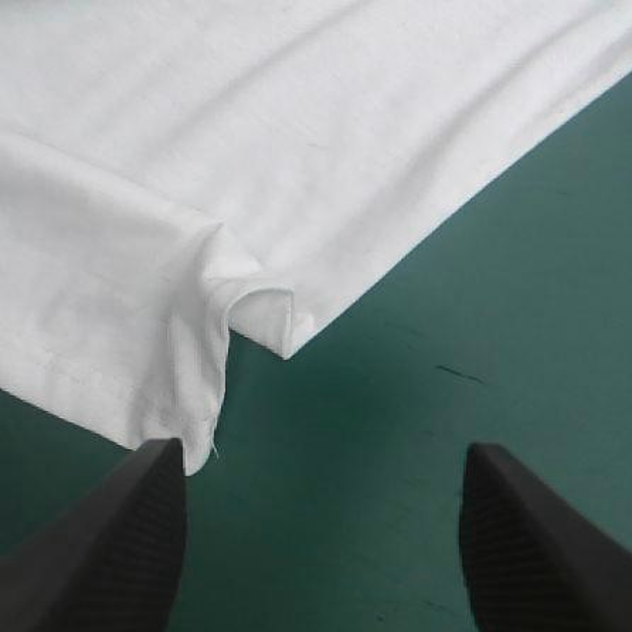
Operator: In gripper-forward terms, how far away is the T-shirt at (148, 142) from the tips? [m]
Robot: approximately 0.171 m
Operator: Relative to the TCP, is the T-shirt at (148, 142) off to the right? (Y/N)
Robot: N
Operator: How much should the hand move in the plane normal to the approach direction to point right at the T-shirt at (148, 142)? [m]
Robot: 0.066 m to the left; 0.037 m up
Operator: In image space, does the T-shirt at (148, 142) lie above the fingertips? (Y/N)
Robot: Y
